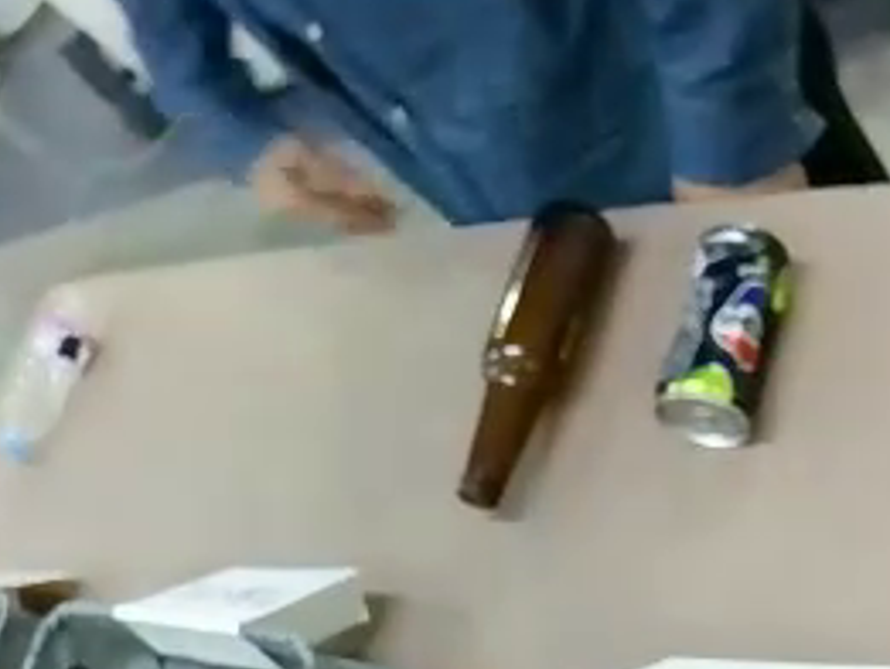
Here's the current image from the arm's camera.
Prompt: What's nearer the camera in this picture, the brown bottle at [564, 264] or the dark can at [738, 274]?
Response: dark can

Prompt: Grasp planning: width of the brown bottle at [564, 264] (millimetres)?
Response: 51

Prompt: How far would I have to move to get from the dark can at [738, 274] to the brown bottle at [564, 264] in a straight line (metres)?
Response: 0.129

